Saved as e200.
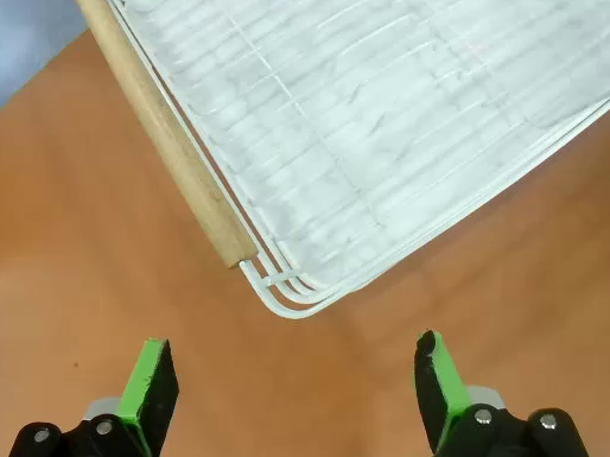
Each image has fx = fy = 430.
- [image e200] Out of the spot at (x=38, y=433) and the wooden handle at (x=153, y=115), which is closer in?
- The spot at (x=38, y=433).
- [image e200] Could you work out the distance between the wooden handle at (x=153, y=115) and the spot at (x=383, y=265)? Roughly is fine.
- ~171 mm.
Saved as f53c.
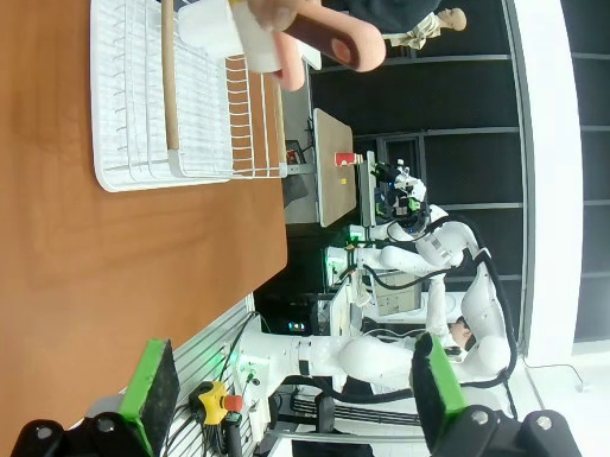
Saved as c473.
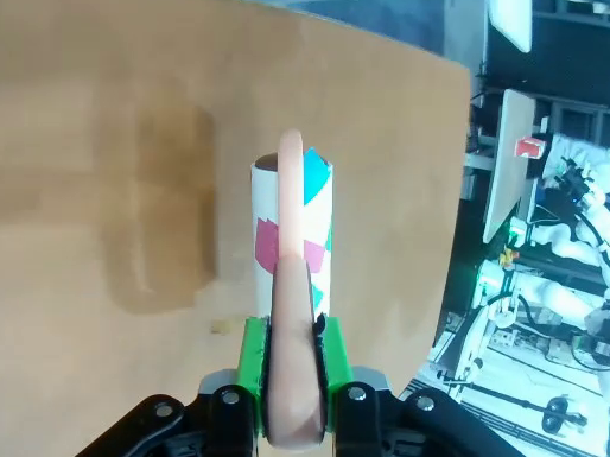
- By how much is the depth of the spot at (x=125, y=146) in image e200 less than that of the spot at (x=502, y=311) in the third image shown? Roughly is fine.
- 1474 mm.
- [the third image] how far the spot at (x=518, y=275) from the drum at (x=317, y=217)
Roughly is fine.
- ~1739 mm.
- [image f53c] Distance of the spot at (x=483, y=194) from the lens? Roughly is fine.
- ~4537 mm.
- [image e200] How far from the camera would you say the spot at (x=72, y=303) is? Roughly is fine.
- ~307 mm.
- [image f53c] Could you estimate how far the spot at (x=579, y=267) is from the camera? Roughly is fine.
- ~4002 mm.
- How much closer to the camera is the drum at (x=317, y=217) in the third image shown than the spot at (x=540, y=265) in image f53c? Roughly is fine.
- 3973 mm.
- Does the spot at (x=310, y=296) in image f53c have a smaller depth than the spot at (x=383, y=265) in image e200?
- No.
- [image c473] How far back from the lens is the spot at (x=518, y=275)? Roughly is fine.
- ~1663 mm.
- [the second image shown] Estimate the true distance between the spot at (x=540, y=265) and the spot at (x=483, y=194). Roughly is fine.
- ~1020 mm.
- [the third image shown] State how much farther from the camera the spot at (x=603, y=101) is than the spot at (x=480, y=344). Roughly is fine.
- ~1237 mm.
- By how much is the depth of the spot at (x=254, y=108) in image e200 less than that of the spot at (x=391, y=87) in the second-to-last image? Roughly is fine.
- 4417 mm.
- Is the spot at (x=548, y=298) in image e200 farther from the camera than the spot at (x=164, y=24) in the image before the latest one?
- No.
